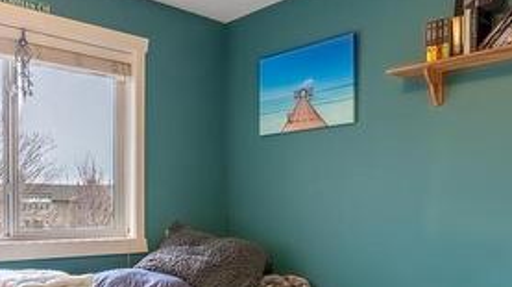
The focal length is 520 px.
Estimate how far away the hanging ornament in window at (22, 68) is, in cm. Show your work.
Opposite edges: (22, 29), (25, 99)
True span ≈ 38.1 cm
Span in pixels = √((25 - 22)² + (99 - 29)²) = 70 px
Depth = focal length · true span / span in pixels = 520 · 38.1 / 70 = 283.0 cm
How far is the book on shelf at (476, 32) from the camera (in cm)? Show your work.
Opposite edges: (473, 4), (473, 51)
True span ≈ 21.2 cm
Span in pixels = 51 - 4 = 47 px
Depth = focal length · true span / span in pixels = 520 · 21.2 / 47 = 234.6 cm
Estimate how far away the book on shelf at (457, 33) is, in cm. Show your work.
Opposite edges: (457, 15), (457, 55)
True span ≈ 18.1 cm
Span in pixels = 55 - 15 = 40 px
Depth = focal length · true span / span in pixels = 520 · 18.1 / 40 = 235.3 cm
